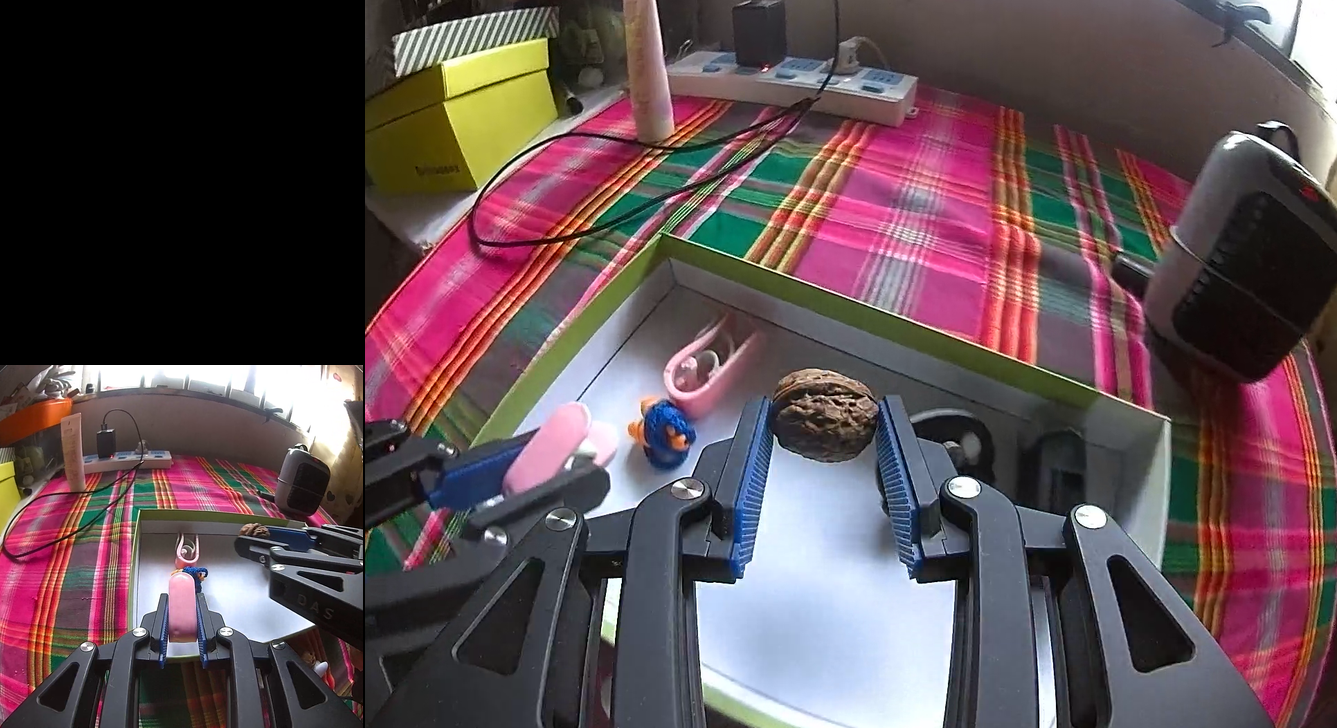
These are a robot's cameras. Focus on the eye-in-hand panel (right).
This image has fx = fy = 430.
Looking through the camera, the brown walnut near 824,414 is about 0.109 meters away.
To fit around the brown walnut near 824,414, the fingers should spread 0.028 meters.
